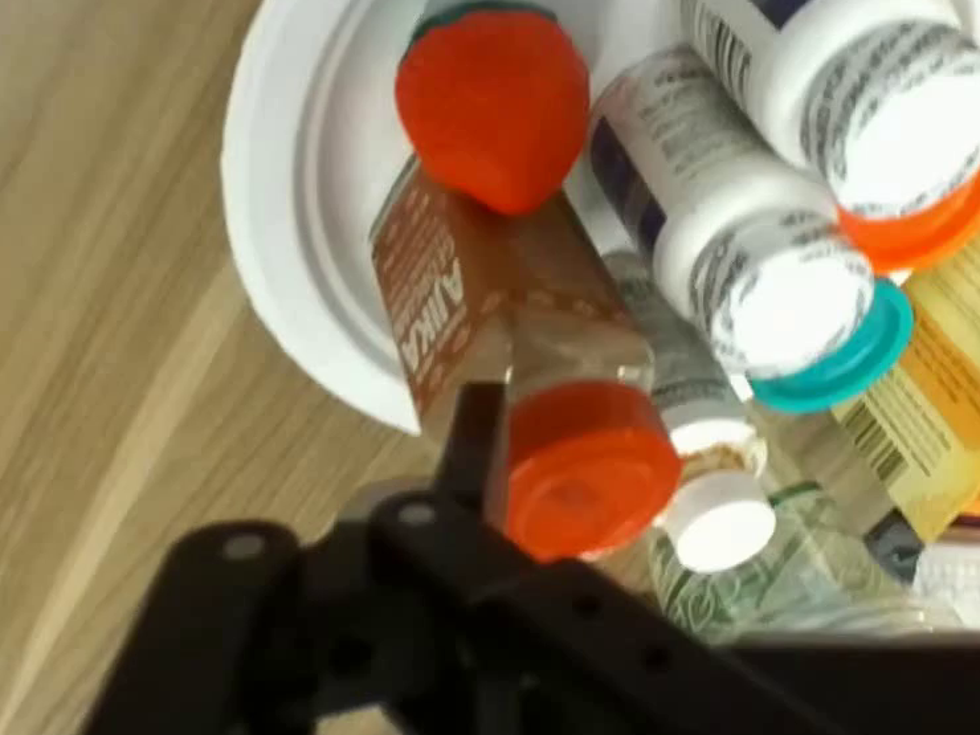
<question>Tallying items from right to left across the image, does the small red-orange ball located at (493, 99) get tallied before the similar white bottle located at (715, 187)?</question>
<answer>no</answer>
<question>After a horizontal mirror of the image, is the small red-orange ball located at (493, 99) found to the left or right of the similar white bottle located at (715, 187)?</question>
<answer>right</answer>
